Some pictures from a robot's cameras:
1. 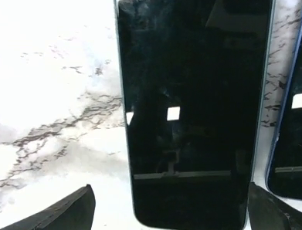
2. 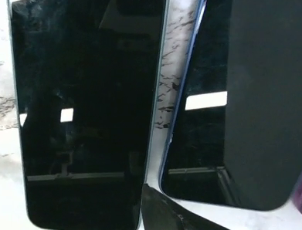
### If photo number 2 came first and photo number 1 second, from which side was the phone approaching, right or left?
left

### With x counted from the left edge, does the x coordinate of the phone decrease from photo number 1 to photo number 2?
yes

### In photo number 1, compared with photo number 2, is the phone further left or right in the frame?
right

